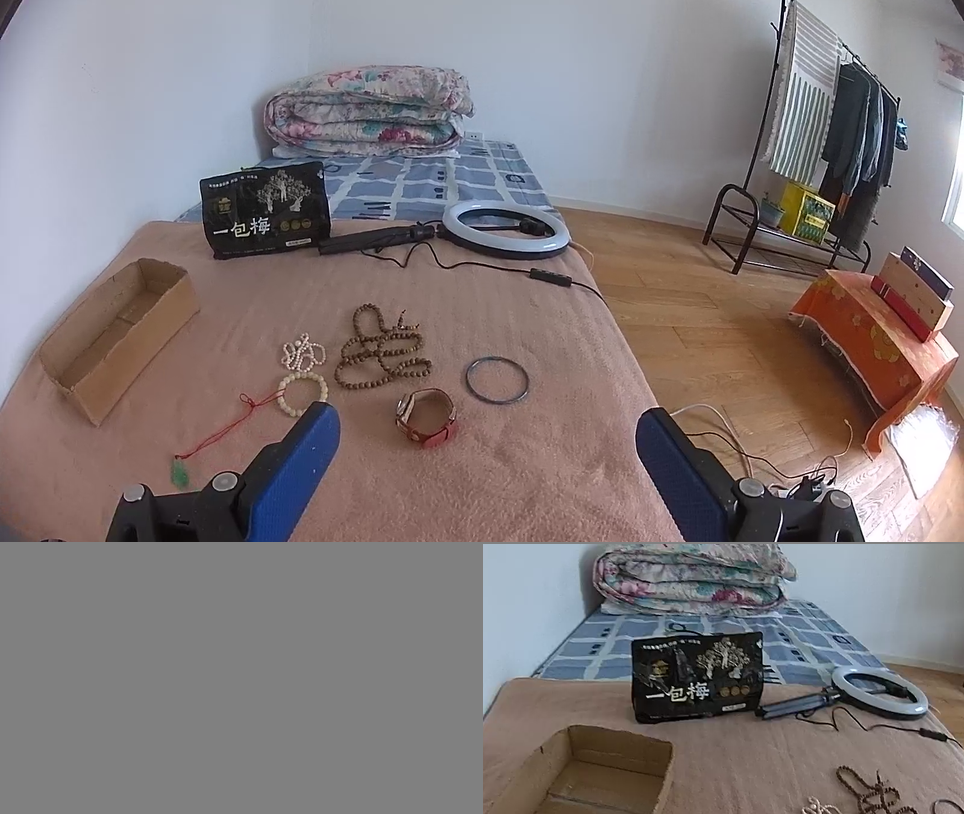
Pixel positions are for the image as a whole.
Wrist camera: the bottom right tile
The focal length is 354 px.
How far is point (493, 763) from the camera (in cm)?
50.8
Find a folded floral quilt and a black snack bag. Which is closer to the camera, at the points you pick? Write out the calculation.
Folded floral quilt: pixel (694, 572), depth ≈ 119.2 cm
Black snack bag: pixel (698, 677), depth ≈ 60.6 cm
Depths: 60.6 < 119.2
Answer: black snack bag
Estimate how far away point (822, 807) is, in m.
0.442
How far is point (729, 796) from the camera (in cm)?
46.8
